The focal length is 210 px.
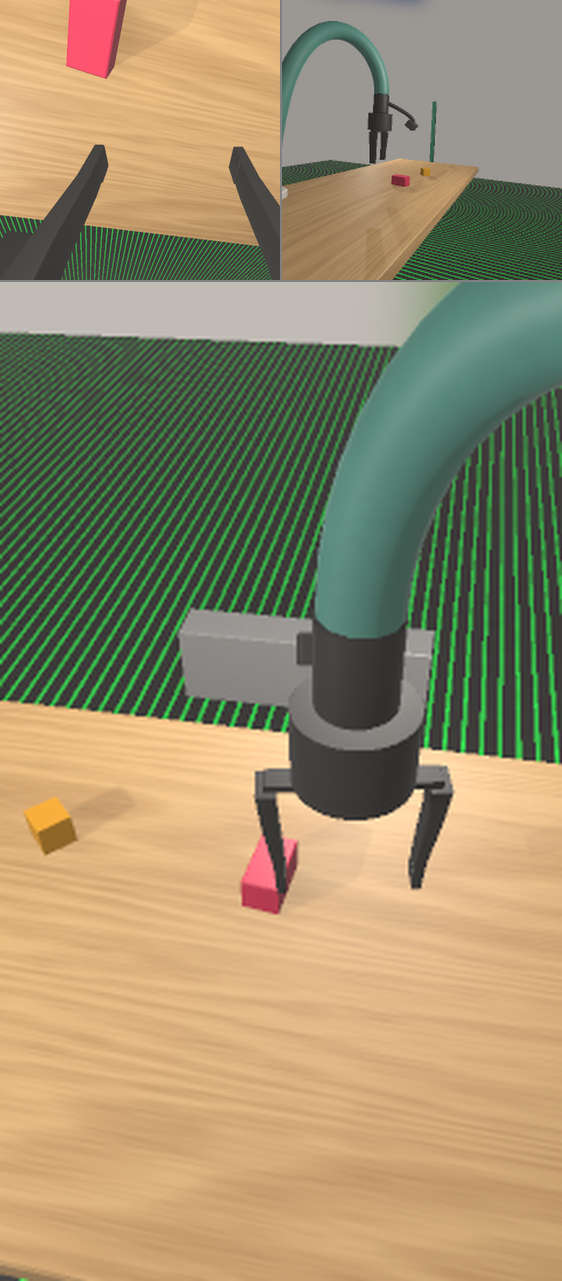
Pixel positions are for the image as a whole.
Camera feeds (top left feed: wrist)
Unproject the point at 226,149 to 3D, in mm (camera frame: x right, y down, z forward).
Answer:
(107, 11, 253)

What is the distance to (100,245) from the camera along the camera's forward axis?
217.3 centimetres

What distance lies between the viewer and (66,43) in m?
0.203

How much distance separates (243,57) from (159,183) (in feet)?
0.632

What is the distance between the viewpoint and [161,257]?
224.4 centimetres

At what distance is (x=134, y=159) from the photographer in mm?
280

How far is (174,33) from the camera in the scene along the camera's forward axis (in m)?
0.184

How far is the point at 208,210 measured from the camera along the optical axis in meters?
0.329

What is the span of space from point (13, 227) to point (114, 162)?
87.56 inches

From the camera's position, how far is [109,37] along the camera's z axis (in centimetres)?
16.3

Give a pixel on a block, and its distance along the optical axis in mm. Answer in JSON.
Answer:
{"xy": [94, 35], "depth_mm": 164}

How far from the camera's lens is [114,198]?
1.092 feet

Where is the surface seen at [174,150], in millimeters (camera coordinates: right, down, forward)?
(44, 13, 264)
